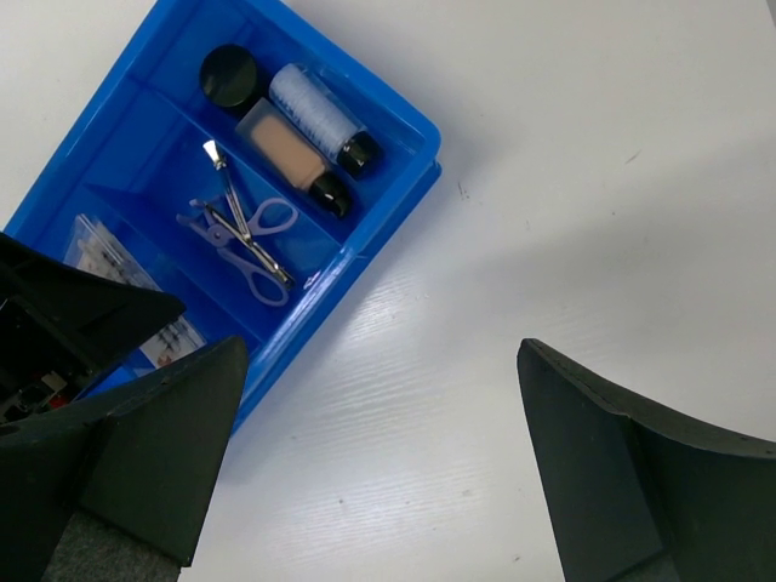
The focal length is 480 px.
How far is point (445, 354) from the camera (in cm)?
35.6
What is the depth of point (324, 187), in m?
0.33
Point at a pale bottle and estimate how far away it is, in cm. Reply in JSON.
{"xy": [318, 115], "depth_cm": 32.6}
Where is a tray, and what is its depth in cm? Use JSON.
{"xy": [399, 121], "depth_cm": 27.6}
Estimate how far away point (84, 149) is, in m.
0.31
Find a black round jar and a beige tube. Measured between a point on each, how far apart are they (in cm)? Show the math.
Black round jar: pixel (227, 75), depth ≈ 33.6 cm
Beige tube: pixel (291, 157), depth ≈ 33.3 cm
Difference across the image ≈ 7.6 cm
Depth difference = 33.6 - 33.3 = 0.3 cm
Total distance = √(difference across the image² + depth difference²) = √(7.6² + 0.3²) = 7.6 cm
